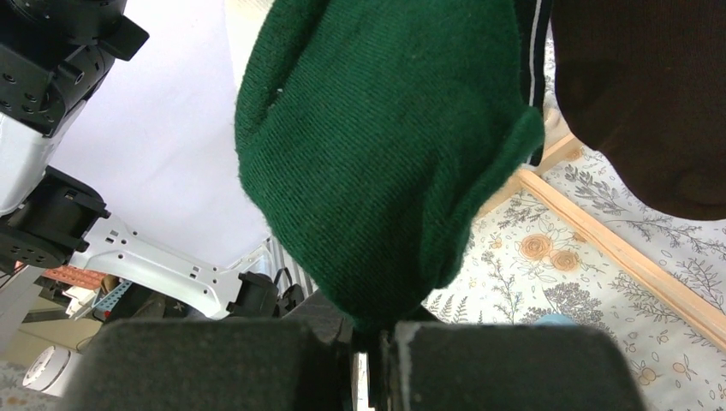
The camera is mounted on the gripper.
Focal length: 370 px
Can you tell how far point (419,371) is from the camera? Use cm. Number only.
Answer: 3.1
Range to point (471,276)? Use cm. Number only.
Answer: 50.2
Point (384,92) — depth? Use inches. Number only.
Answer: 2.9
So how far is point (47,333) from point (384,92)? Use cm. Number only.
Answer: 289.8
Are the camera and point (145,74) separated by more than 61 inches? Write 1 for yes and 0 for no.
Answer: 0
